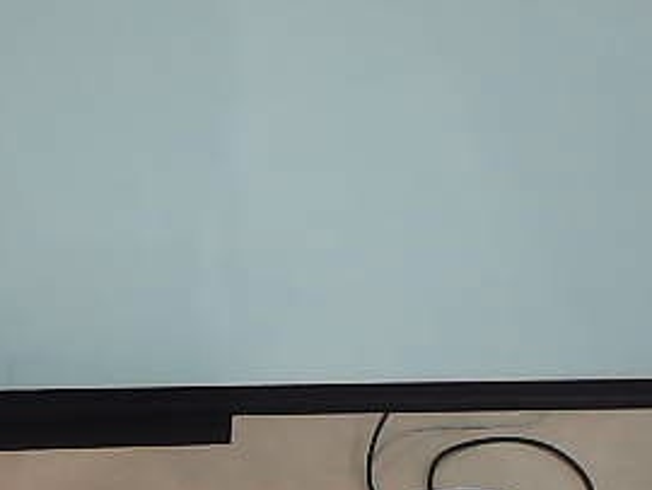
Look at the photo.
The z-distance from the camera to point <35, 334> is 473mm.
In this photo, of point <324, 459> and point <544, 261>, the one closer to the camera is point <544, 261>.
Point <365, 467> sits 1484mm from the camera.
